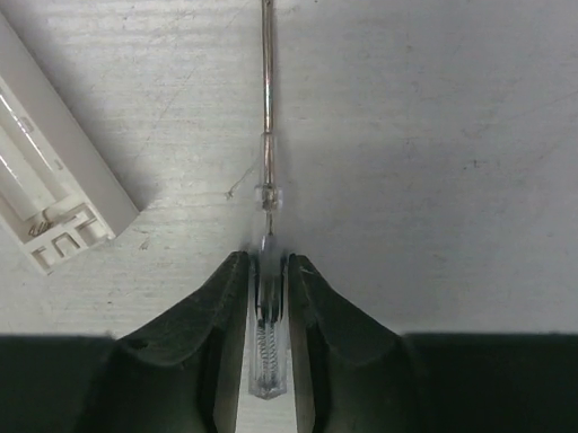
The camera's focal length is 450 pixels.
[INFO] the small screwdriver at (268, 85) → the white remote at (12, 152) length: 7.8 cm
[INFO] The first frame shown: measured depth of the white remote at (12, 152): 12.7 cm
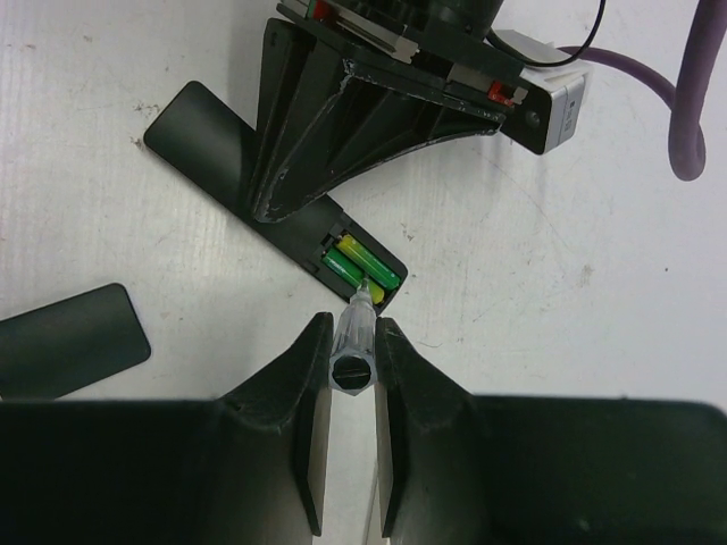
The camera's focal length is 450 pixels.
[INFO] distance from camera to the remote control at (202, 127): 20.2 cm
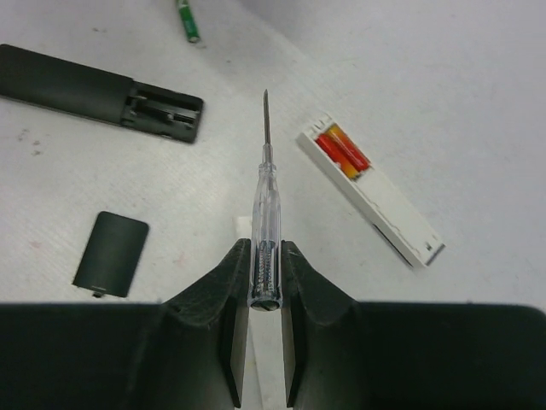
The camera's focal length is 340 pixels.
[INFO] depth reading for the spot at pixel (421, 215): 30.2 cm
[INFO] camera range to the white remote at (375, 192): 27.0 cm
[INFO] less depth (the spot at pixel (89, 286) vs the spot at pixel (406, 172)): The spot at pixel (89, 286)
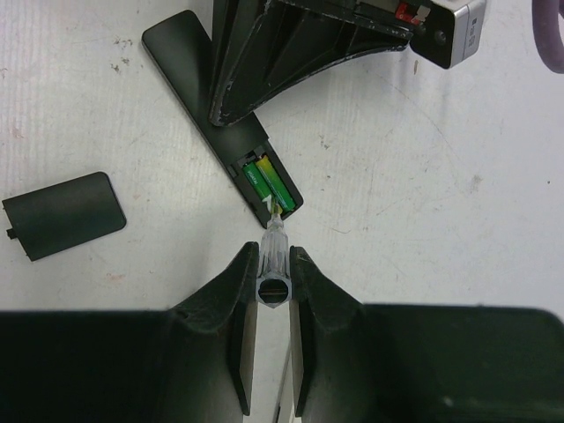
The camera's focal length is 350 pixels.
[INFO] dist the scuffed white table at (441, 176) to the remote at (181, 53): 24.5 cm
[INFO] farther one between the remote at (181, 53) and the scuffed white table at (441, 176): The scuffed white table
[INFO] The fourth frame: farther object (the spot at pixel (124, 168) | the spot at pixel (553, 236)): The spot at pixel (553, 236)
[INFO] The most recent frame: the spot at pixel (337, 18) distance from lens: 16.7 cm
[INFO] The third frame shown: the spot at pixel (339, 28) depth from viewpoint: 31.0 cm
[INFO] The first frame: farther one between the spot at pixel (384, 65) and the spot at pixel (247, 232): The spot at pixel (247, 232)
